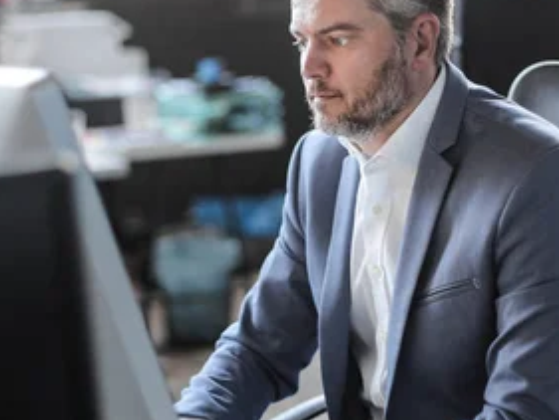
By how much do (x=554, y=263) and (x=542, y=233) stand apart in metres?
0.04

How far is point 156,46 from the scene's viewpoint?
235 inches

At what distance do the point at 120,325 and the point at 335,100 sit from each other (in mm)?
845

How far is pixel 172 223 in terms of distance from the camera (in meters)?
6.10

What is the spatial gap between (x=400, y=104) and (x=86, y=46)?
11.8 ft

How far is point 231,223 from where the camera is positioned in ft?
19.0

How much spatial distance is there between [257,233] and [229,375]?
400 cm

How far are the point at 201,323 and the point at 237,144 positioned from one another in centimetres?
63

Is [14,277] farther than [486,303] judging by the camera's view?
No

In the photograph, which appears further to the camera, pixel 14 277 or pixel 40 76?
pixel 40 76

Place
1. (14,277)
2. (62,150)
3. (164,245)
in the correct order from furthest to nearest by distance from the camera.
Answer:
(164,245) > (62,150) > (14,277)

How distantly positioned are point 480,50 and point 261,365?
248 centimetres

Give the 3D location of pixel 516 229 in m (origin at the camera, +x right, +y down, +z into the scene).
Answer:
(0.27, 0.02, 1.70)

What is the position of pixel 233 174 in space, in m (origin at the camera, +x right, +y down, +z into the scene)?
(-0.19, -0.15, 6.29)

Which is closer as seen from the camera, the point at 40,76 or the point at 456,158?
the point at 40,76

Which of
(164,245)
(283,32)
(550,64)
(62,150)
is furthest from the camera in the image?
(283,32)

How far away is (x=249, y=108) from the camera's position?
521 cm

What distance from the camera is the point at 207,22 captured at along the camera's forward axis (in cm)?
607

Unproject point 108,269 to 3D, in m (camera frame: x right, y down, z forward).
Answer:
(-0.12, 0.04, 1.08)

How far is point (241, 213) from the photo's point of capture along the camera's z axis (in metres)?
5.99

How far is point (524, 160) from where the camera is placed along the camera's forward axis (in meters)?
1.74

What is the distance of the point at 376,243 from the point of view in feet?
6.18

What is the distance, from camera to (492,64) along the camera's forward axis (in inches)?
170
